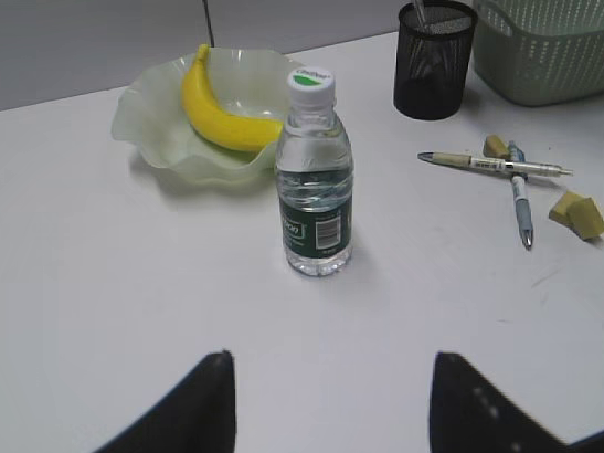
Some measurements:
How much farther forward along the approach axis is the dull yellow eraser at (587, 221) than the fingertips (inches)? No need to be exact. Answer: Roughly 13 in.
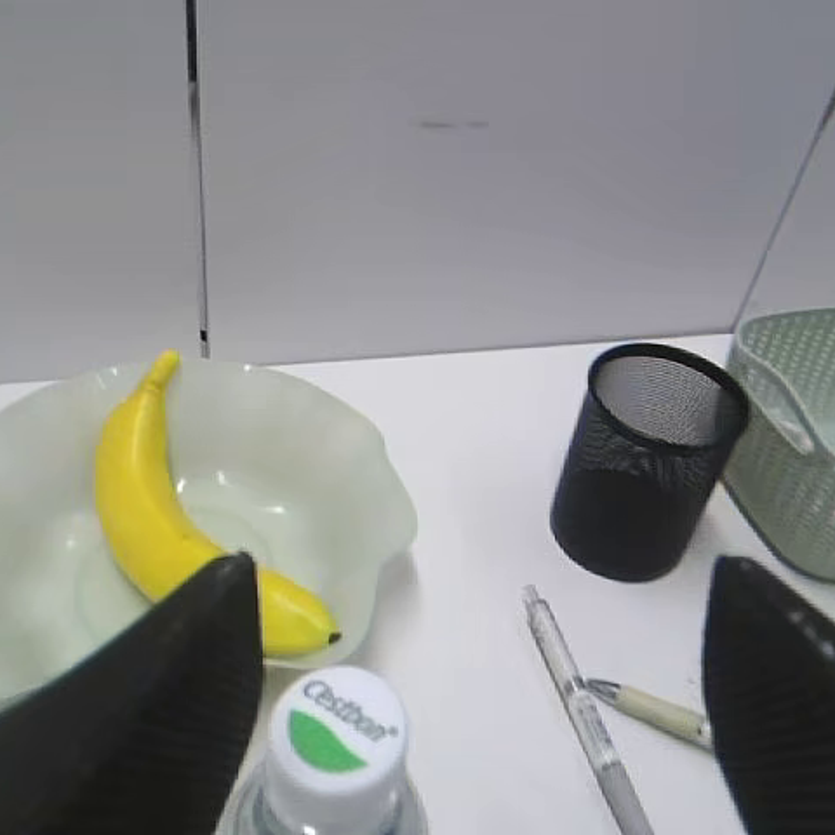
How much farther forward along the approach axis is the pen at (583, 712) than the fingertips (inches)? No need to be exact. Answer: Roughly 8 in.
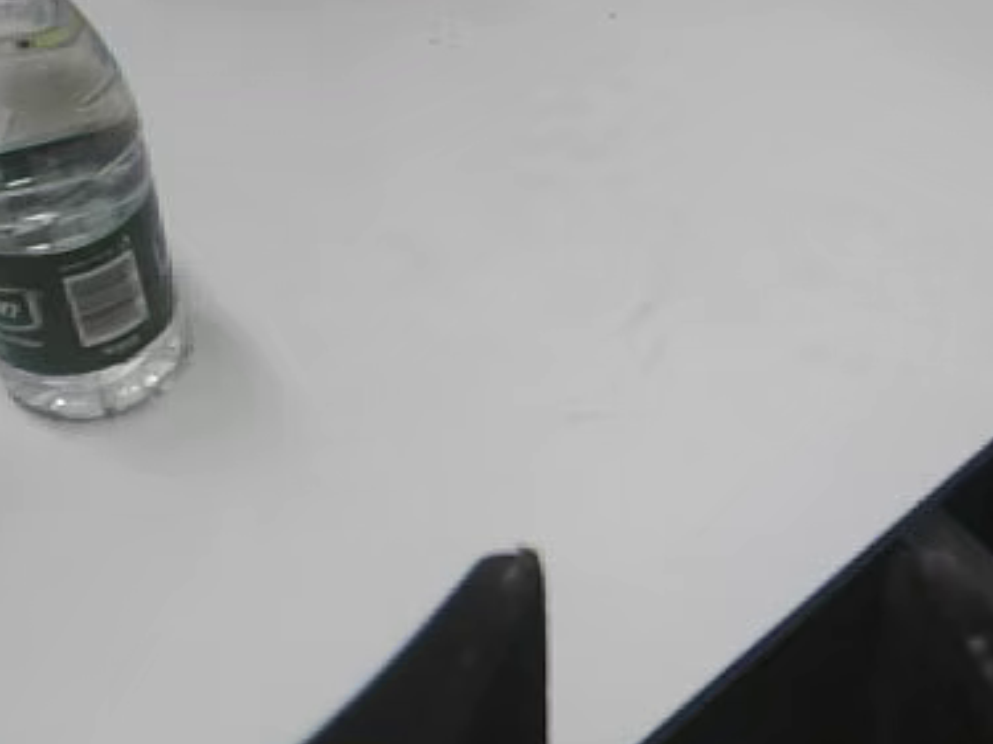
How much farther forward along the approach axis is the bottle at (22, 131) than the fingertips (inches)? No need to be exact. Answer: Roughly 9 in.
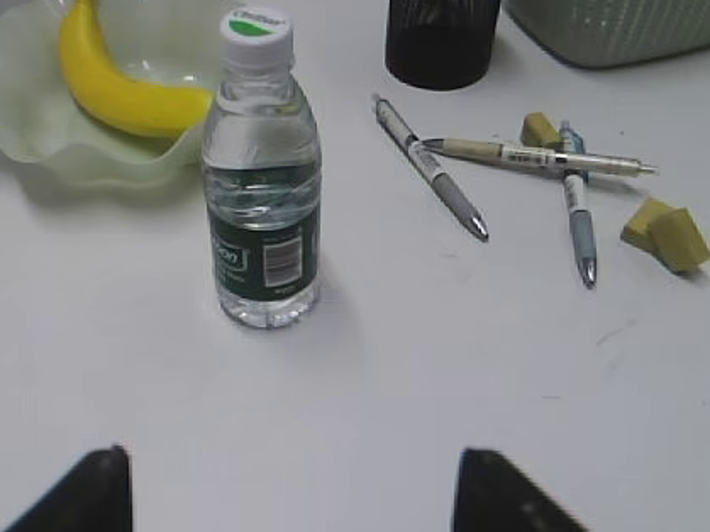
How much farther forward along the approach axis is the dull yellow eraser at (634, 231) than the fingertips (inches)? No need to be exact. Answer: Roughly 14 in.
